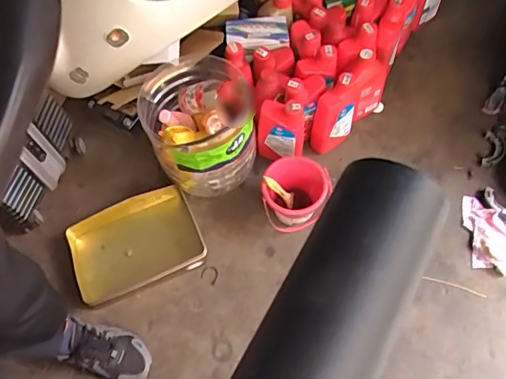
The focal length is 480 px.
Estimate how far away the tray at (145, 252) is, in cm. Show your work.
Opposite edges: (73, 270), (196, 222)
Actual size: about 32.4 cm
Size in pixels = sqrt((196 - 73)^2 + (270 - 222)^2) = 132 px
Depth = focal length * actual size / size in pixels = 480 * 32.4 / 132 = 117.8 cm
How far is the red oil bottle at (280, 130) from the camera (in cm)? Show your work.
Opposite edges: (273, 100), (273, 160)
Actual size: about 14.7 cm
Size in pixels = 160 - 100 = 60 px
Depth = focal length * actual size / size in pixels = 480 * 14.7 / 60 = 117.6 cm
